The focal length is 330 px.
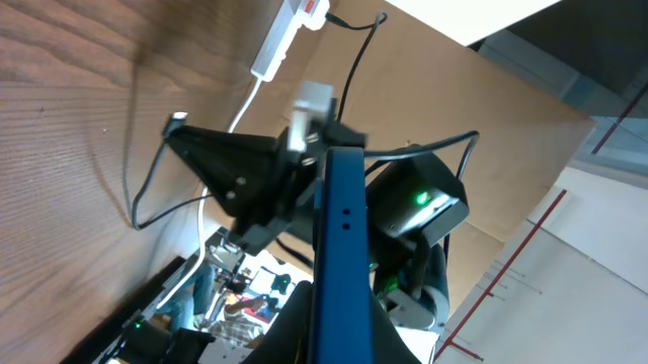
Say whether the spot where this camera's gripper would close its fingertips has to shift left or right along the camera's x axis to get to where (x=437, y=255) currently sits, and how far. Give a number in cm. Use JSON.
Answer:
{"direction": "right", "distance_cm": 11.2}

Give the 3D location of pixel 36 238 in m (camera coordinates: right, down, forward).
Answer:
(-0.218, 0.042, 0.245)

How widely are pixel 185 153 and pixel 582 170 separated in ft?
11.549

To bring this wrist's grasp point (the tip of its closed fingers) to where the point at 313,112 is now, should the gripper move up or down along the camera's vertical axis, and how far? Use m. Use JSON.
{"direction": "up", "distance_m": 0.078}

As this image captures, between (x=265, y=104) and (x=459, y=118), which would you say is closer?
(x=265, y=104)

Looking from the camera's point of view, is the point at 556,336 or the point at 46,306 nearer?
the point at 46,306

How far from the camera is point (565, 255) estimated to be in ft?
10.139

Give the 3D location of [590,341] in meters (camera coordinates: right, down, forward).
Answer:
(2.314, 1.394, 2.854)

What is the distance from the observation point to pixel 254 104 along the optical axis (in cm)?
62.8

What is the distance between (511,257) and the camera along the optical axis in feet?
10.425

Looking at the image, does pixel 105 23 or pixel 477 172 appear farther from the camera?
pixel 477 172

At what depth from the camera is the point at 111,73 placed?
226 mm

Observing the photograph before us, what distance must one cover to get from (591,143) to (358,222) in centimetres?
369.8

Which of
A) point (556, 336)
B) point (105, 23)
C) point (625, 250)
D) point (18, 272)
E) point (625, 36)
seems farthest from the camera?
point (556, 336)

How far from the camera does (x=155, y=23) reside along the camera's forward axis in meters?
0.241

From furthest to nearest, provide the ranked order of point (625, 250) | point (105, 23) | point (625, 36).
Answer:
point (625, 250), point (625, 36), point (105, 23)

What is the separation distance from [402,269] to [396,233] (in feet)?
0.130

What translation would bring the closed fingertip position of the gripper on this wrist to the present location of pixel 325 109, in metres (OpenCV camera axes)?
(0.000, -0.080, 0.117)

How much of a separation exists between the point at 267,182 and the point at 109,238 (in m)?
0.226

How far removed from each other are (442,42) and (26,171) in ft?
2.983

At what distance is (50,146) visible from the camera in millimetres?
208

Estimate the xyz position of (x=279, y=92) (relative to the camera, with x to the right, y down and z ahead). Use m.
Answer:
(-0.113, -0.218, 0.797)

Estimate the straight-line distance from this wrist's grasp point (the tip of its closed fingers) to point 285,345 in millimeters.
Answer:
34

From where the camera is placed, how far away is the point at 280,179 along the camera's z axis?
0.846 ft

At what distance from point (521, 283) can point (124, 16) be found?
3825 millimetres

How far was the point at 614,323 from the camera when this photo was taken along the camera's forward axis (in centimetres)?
269.4

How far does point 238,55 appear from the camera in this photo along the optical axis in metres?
0.424
